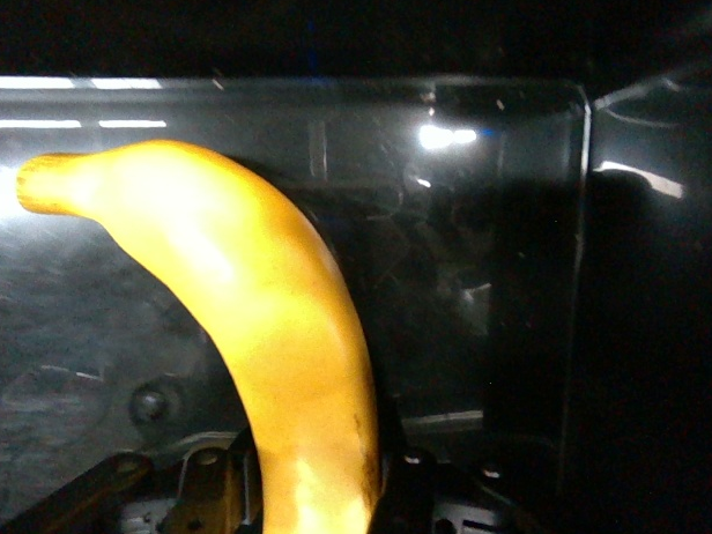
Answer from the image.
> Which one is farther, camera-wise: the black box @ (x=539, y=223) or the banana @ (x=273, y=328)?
the black box
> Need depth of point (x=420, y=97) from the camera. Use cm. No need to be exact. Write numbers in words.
fourteen centimetres
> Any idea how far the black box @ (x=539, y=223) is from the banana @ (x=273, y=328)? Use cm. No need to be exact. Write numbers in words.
ten centimetres
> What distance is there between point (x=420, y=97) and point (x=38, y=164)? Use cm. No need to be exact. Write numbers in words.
eleven centimetres
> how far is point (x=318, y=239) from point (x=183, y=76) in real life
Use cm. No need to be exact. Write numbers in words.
seven centimetres
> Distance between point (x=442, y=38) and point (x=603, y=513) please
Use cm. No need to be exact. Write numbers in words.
sixteen centimetres
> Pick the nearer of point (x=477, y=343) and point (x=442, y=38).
point (x=442, y=38)
